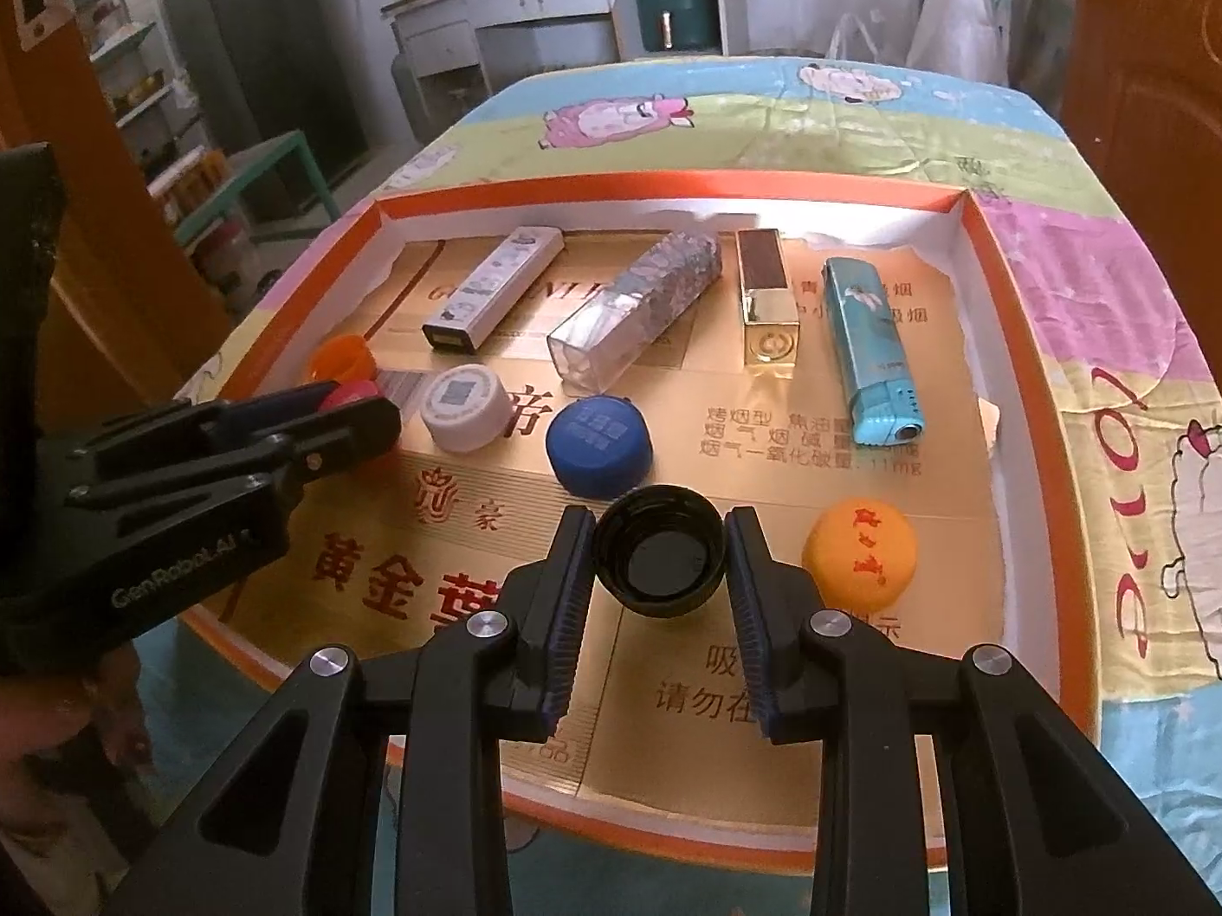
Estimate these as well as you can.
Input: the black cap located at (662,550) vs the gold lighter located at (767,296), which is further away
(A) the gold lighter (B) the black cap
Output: A
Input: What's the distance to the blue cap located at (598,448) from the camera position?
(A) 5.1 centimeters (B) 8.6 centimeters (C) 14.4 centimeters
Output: C
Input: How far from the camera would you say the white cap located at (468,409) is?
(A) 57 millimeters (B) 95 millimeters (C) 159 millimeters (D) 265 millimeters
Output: C
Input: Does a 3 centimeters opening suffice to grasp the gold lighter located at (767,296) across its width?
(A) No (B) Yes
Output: B
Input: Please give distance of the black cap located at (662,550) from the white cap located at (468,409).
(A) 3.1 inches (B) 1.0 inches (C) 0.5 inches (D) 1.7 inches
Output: A
